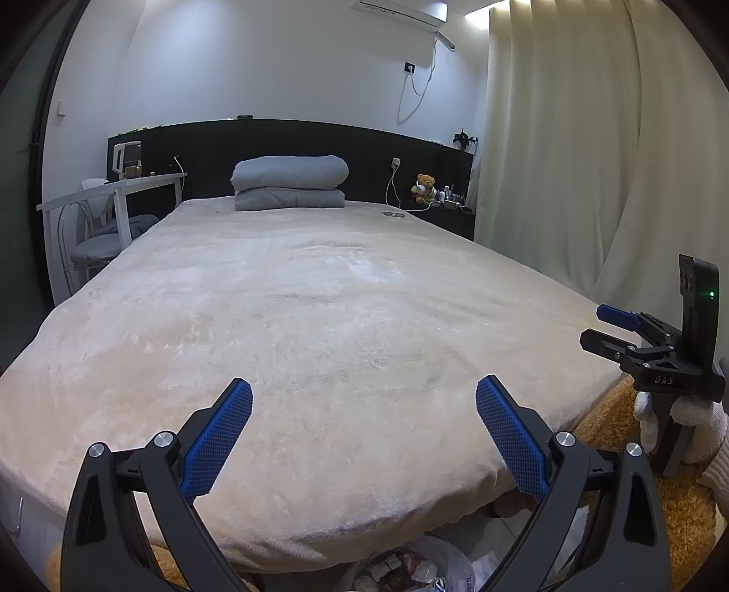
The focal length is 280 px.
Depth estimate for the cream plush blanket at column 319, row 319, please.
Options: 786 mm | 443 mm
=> 443 mm
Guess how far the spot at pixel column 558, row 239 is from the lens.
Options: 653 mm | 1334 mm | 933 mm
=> 1334 mm
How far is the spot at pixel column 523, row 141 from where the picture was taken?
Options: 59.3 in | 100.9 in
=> 59.3 in
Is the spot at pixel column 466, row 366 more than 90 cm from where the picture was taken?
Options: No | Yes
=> No
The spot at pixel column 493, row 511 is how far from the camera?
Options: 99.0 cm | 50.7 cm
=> 50.7 cm
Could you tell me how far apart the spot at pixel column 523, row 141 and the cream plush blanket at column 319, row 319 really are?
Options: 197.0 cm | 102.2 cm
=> 197.0 cm
